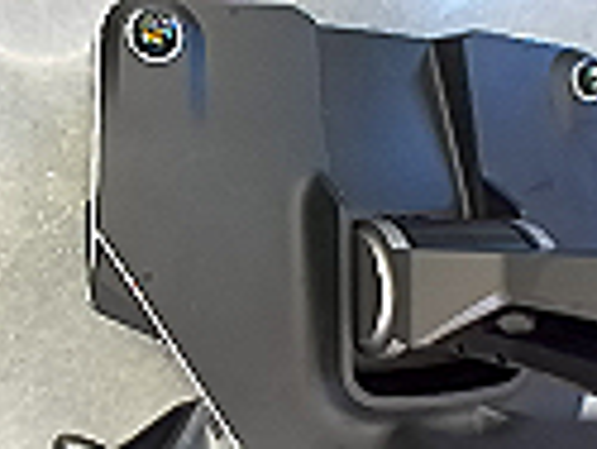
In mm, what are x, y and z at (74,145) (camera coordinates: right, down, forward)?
(-354, -124, 658)

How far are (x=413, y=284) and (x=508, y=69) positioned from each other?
35.8cm

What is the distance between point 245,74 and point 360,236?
202mm

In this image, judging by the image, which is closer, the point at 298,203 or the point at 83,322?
the point at 298,203

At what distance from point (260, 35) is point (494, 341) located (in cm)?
35.6

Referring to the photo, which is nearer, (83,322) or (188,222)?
(188,222)

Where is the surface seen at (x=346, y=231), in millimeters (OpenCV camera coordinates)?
(42, 6, 394)

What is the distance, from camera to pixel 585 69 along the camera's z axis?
0.572 meters

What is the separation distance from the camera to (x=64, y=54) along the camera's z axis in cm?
65.4

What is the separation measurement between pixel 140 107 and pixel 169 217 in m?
0.108

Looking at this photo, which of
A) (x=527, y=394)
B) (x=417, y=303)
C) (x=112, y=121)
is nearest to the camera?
(x=417, y=303)

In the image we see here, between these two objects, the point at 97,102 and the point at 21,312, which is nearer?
the point at 97,102

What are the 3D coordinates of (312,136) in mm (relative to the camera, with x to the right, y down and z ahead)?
(14, -91, 446)

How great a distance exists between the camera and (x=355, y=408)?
1.343 feet

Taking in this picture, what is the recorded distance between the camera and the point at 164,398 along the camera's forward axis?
0.681 meters

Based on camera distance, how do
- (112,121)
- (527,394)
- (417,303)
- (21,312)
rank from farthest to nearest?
(21,312) > (527,394) > (112,121) > (417,303)

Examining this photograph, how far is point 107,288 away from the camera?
399mm

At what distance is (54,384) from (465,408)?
0.584 metres

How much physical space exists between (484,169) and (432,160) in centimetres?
5.9

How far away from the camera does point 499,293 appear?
1.001ft

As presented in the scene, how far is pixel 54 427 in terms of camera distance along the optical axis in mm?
637

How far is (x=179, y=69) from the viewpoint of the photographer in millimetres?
414

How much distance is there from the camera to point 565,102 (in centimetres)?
57.3
